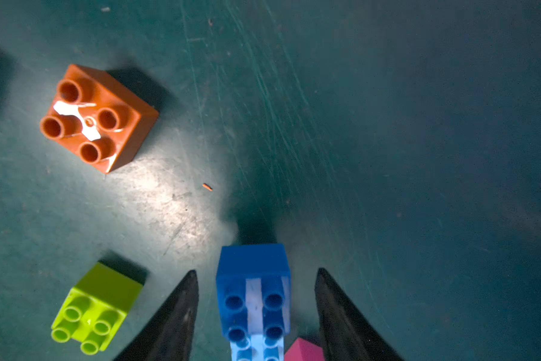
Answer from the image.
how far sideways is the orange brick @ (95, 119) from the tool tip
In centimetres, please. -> Close to 7.2 cm to the left.
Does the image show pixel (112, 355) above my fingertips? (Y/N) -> N.
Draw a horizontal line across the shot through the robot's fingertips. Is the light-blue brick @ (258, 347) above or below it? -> The light-blue brick @ (258, 347) appears below the robot's fingertips in the shot.
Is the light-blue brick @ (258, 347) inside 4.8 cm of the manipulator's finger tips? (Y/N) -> Y.
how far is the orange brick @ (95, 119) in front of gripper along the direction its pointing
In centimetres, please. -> Still 2.6 cm.
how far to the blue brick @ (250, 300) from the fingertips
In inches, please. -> It's 0.3 in.
